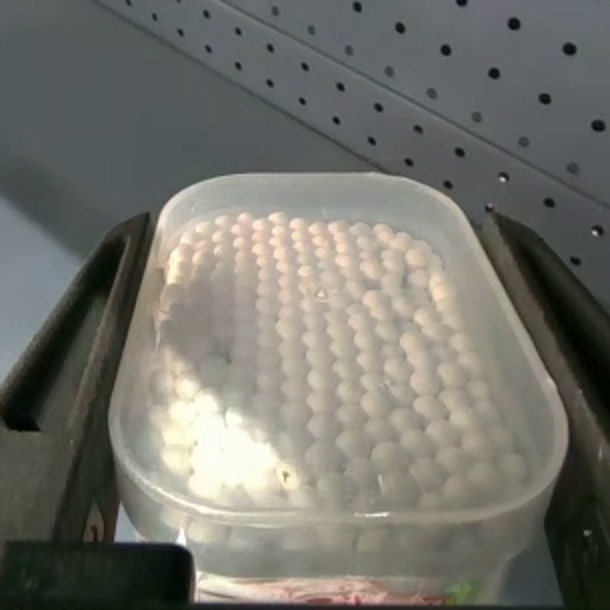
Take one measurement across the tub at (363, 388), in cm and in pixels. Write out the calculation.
True size ≈ 6.5 cm
Opposite edges: (115, 388), (557, 388)
Size in the image = 557 - 115 = 442 px
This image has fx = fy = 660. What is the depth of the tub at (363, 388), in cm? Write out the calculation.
Distance = focal length × true size / size in the image = 660 × 6.5 / 442 = 9.7 cm
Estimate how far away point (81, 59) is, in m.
0.45
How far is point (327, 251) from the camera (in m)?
0.13
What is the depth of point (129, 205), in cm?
36.8
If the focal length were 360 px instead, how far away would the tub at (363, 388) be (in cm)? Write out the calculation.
Distance = focal length × true size / size in the image = 360 × 6.5 / 442 = 5.3 cm
